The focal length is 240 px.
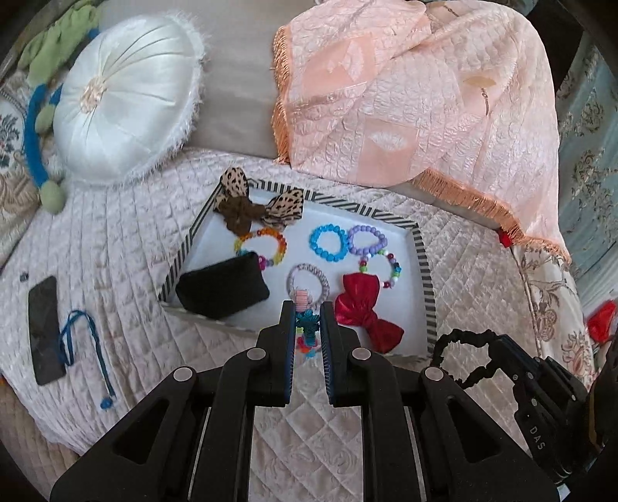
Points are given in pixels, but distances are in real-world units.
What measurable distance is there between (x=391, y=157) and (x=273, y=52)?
30.7 cm

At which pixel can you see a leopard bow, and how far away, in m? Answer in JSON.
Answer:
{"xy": [251, 205], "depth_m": 0.311}

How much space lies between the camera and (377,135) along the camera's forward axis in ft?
1.28

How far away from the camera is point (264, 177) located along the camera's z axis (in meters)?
0.42

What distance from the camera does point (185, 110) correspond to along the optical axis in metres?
0.32

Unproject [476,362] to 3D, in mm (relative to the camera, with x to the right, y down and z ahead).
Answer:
(269, 172, 275)

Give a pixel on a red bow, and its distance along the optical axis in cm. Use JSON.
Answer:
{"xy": [367, 309], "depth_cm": 27.7}

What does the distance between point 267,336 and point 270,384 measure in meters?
0.03

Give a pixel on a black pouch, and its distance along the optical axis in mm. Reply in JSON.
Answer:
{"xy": [222, 290], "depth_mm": 237}

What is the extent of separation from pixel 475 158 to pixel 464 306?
296 mm

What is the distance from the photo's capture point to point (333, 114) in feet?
1.21

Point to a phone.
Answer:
(44, 328)

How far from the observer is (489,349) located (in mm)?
142

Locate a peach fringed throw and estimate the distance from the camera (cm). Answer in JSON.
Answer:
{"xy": [417, 97], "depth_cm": 33.6}

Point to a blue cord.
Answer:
[98, 351]

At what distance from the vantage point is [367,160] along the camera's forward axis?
42.2 cm

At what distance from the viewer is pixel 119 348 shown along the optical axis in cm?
19.6

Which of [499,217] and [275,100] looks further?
[499,217]

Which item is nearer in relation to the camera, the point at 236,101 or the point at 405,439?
the point at 405,439

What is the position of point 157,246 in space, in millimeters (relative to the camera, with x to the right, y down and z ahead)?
(-210, -10, 292)

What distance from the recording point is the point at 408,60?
1.050ft
